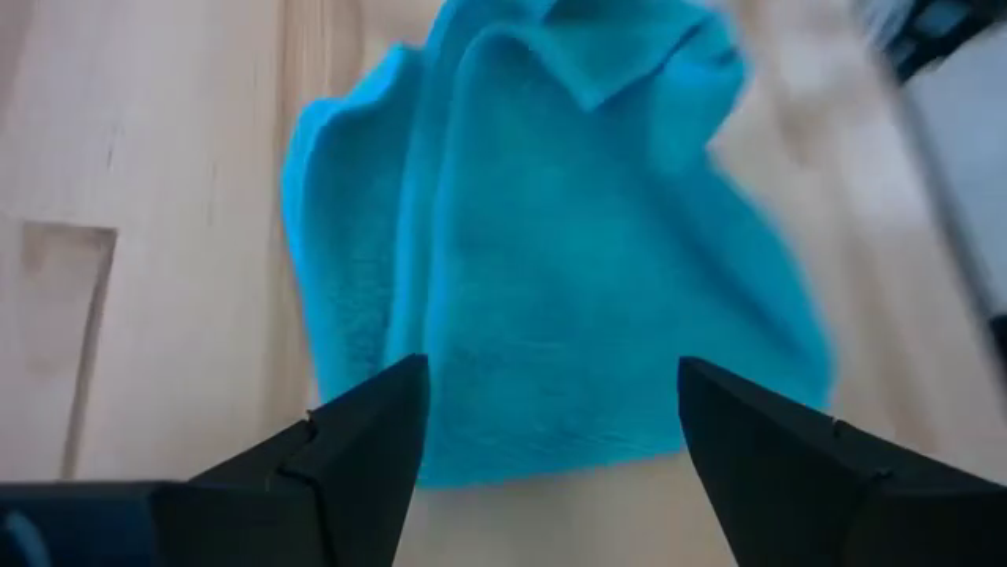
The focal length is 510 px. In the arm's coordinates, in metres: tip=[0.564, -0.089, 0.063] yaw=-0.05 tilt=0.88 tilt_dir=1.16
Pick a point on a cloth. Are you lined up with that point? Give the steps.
Cloth: at (551, 237)
Where the gripper would land if lowered straight down: (498, 409)
Offset right in the picture ≈ 0.015 m
Offset up in the picture ≈ 0.054 m
Picture right, in the arm's axes = (cos(yaw), sin(yaw)) = (cos(-0.05), sin(-0.05)) = (0.999, -0.050)
Picture up, in the arm's axes = (-sin(yaw), cos(yaw)) = (0.050, 0.999)
Move = offset right × picture right + offset up × picture up = 0.015 × (0.999, -0.050) + 0.054 × (0.050, 0.999) = (0.018, 0.053) m
Target = tip + move = (0.564, -0.089) + (0.018, 0.053) = (0.582, -0.036) m
Distance to move = √(0.018² + 0.053²) = 0.056 m
Lined up (within 0.02 m)? 0.056 ≥ 0.02, so no
